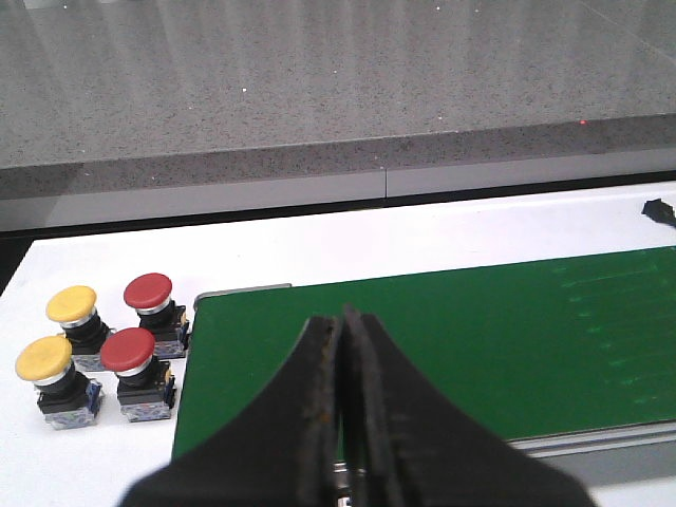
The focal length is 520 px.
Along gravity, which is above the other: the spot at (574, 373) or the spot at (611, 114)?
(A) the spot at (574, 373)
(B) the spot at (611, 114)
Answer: (B)
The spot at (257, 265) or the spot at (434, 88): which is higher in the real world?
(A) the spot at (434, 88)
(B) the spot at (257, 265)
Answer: (A)
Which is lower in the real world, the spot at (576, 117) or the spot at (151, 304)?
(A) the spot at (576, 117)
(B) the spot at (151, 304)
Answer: (B)
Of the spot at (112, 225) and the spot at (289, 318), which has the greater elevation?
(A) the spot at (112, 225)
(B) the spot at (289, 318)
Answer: (B)
